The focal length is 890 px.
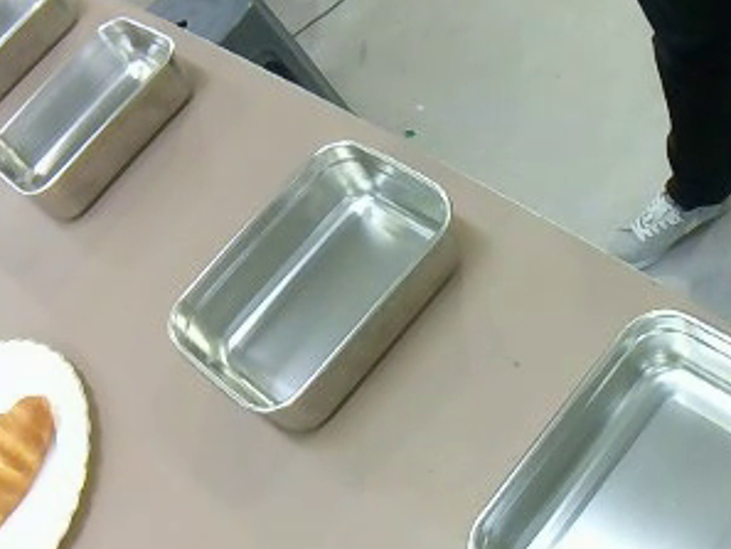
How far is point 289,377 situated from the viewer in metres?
0.598

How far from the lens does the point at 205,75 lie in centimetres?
80.4

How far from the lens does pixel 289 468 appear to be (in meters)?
0.564

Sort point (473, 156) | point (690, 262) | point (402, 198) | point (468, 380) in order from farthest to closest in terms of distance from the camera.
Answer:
point (473, 156) > point (690, 262) > point (402, 198) > point (468, 380)

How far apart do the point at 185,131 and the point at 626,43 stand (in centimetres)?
138.5

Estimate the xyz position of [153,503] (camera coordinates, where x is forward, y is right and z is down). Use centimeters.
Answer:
(58.9, -14.9, 15.3)

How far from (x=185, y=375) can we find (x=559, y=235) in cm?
28.2

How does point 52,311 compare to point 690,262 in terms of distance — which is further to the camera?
point 690,262

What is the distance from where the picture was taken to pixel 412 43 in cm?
210.9

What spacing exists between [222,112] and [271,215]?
0.628 feet

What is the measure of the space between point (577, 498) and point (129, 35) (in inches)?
23.56

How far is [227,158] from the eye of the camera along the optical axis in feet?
2.409

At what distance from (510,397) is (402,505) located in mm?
94

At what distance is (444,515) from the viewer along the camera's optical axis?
51.0 centimetres

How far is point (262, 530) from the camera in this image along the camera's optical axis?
0.548 meters

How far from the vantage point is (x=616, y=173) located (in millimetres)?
1706

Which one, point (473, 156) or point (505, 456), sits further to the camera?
point (473, 156)

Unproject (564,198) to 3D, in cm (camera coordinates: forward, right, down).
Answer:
(171.8, 38.8, -15.4)

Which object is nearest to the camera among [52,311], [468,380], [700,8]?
[468,380]

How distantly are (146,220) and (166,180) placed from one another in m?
0.040

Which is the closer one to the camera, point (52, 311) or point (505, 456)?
point (505, 456)

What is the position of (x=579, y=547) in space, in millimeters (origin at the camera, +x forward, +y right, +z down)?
(473, 119, 154)

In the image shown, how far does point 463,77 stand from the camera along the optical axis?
1.994m
